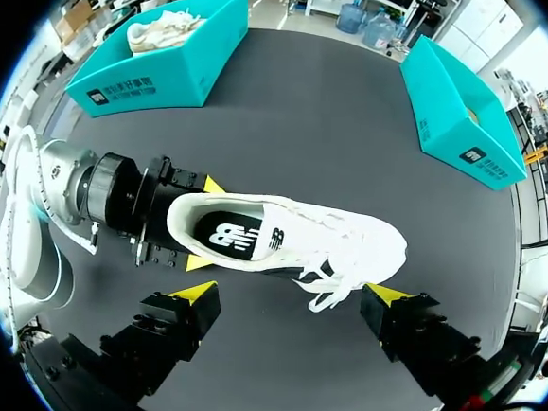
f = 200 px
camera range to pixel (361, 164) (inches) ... 11.7
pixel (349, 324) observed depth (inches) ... 9.5
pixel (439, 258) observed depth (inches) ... 10.4
